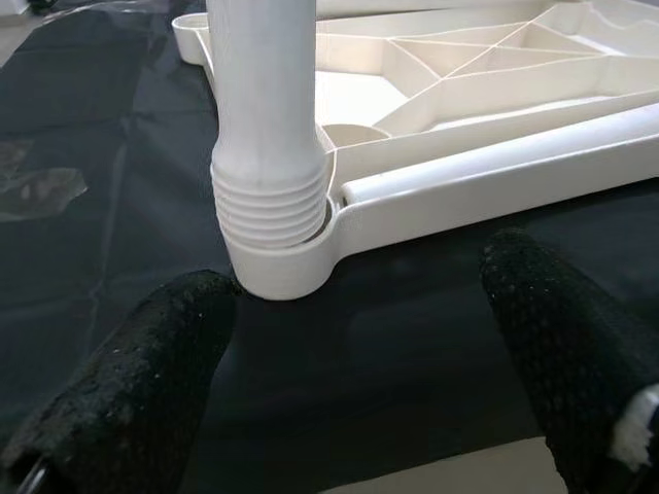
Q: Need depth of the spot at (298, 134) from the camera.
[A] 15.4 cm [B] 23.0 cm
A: [A]
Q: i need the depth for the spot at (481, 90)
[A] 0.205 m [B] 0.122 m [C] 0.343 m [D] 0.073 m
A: [C]
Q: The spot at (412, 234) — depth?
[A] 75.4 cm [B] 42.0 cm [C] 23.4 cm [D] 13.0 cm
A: [C]
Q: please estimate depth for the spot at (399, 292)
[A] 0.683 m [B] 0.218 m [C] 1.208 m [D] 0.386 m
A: [B]
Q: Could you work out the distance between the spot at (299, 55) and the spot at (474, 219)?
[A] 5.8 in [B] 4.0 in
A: [A]
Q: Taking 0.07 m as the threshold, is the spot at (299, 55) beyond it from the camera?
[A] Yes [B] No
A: [A]
